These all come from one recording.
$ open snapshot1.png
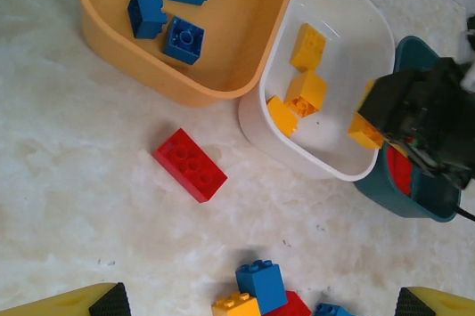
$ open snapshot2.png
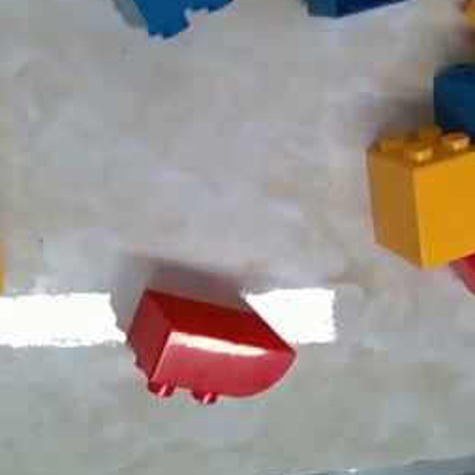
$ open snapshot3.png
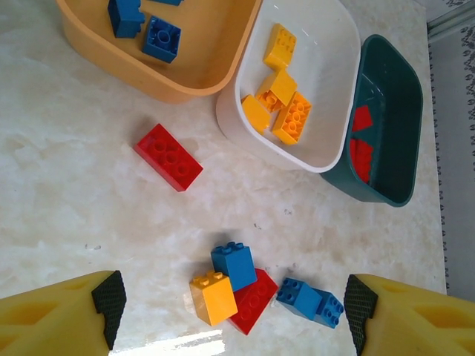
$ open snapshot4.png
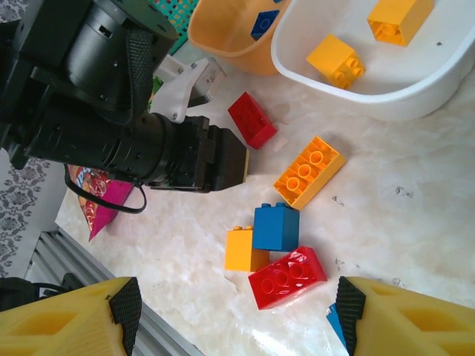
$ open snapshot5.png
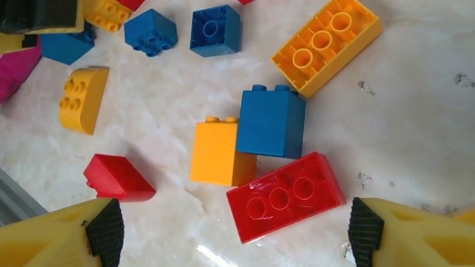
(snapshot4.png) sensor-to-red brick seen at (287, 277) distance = 25 cm
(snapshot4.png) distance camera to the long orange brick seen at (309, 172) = 26 cm
